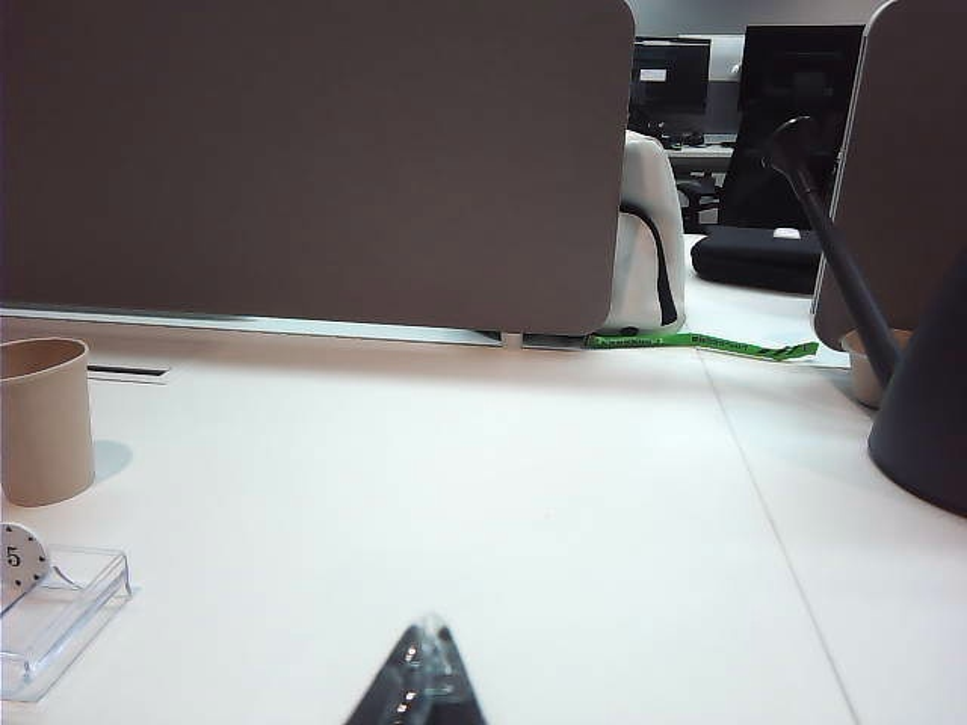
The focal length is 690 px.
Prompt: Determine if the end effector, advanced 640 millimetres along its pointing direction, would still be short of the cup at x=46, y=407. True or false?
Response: False

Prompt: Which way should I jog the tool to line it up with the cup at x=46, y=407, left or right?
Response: Left

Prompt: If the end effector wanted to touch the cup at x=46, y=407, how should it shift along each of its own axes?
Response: Left: 273 millimetres; down: 166 millimetres; forward: 281 millimetres

